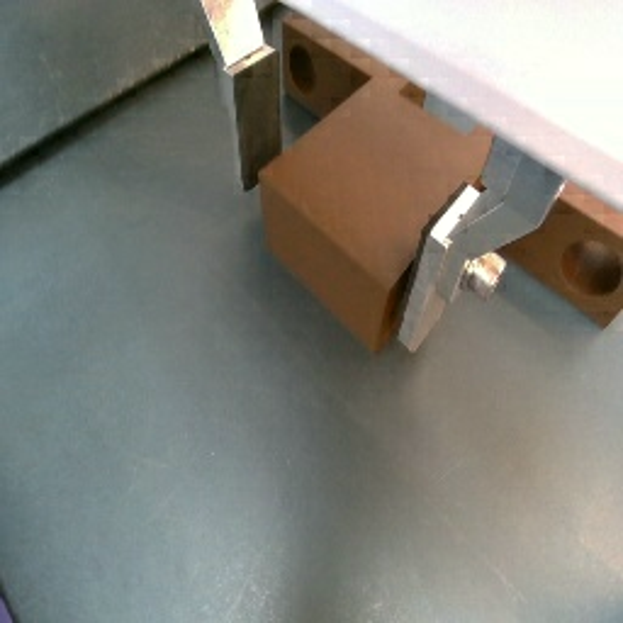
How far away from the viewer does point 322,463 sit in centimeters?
about 12.4 cm
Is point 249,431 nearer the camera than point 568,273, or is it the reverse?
point 249,431
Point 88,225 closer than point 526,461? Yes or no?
no
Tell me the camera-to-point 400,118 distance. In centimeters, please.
about 15.8 cm
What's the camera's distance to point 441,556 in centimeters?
about 11.2 cm
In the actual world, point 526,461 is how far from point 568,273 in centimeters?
about 6.4 cm
